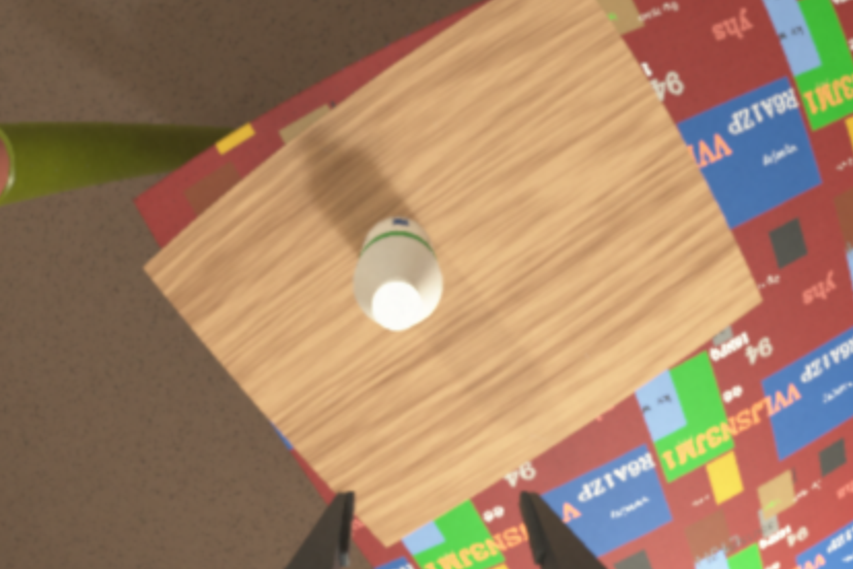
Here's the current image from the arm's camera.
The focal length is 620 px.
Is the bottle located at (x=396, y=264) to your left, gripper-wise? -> Yes
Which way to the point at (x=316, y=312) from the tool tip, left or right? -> Left
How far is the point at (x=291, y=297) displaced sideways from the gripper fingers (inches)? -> Left by 4.5 in
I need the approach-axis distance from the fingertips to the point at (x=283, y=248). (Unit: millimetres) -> 423 mm
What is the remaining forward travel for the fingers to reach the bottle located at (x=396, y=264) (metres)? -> 0.261 m
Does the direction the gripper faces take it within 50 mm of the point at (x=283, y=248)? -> No
